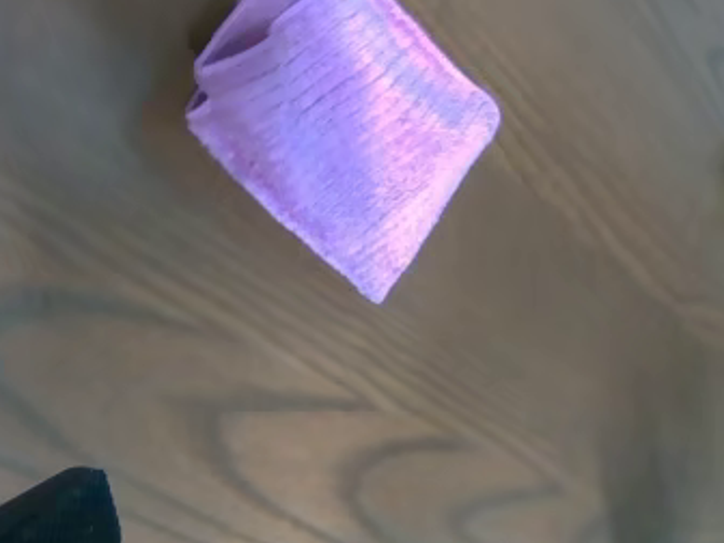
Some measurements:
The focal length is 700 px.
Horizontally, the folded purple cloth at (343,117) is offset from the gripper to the left.
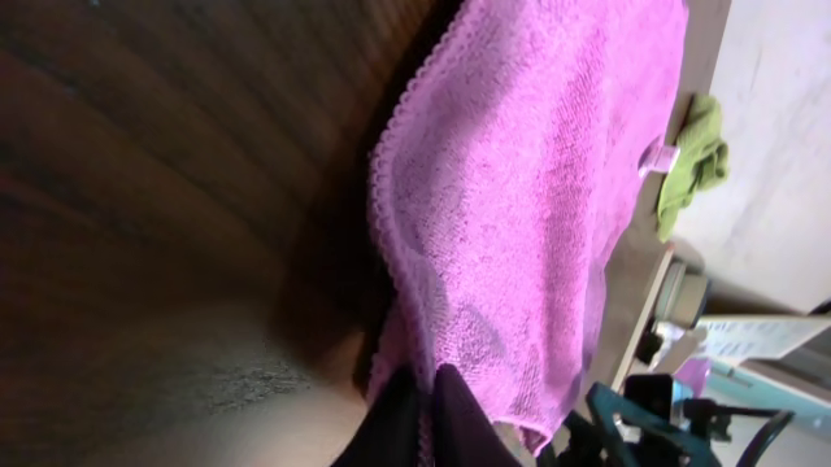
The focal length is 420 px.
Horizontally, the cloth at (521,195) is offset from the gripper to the right.
